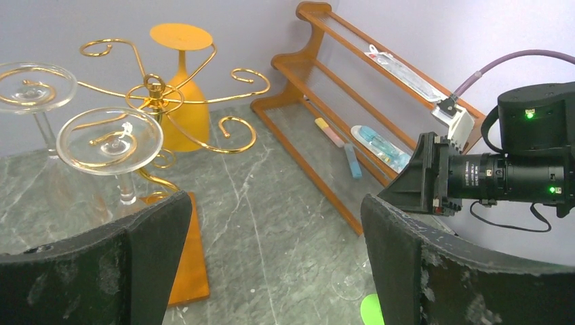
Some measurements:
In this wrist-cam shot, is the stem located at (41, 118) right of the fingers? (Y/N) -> N
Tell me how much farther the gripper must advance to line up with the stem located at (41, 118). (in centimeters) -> 11.2 cm
